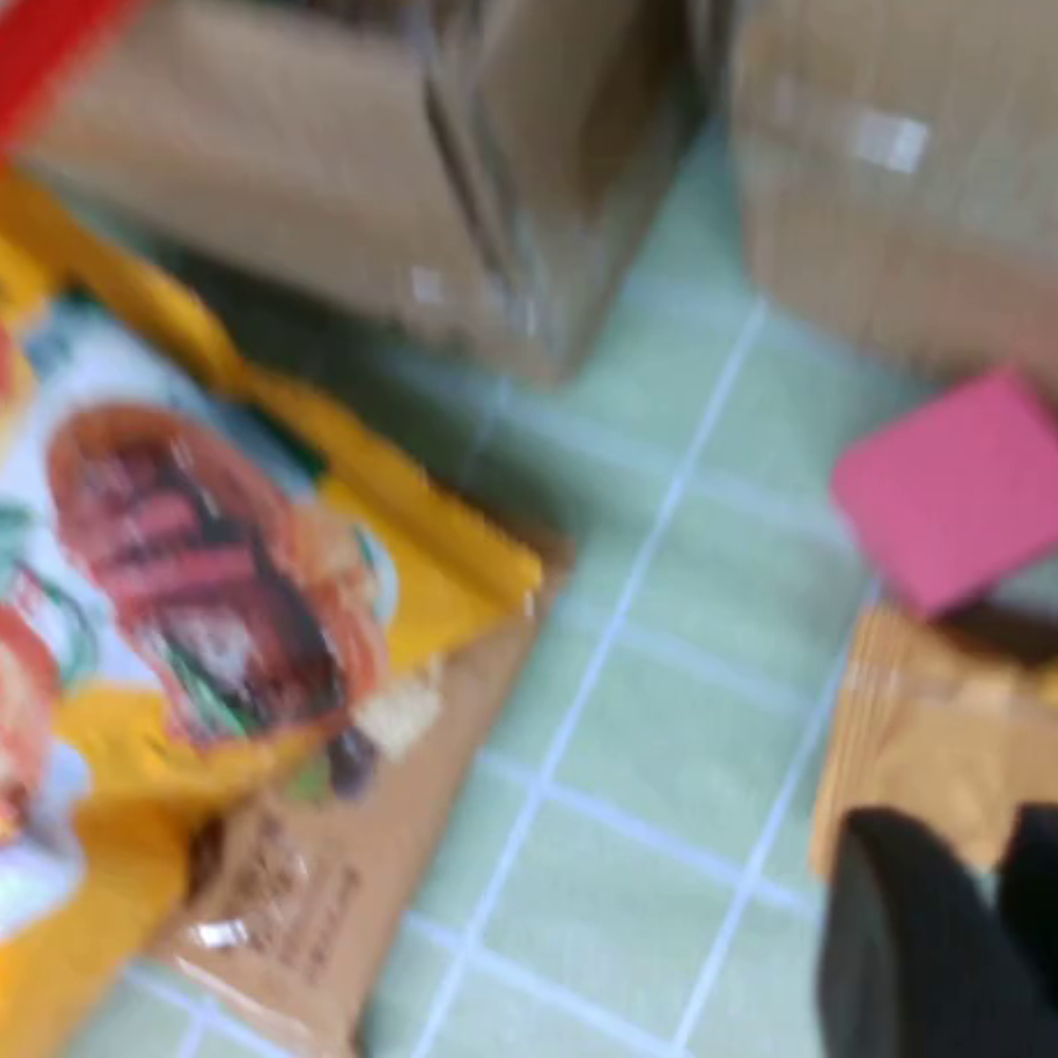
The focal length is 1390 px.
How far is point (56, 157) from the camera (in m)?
0.315
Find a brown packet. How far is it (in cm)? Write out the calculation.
Pixel: (950, 734)
Endpoints: (979, 644), (979, 865)
Apparent span = 865 − 644 = 221 px
Real span ≈ 4.4 cm
Distance from the camera = focal length × real span / apparent span = 1390 × 4.4 / 221 = 27.7 cm
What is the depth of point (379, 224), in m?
0.264
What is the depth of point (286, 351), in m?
0.358
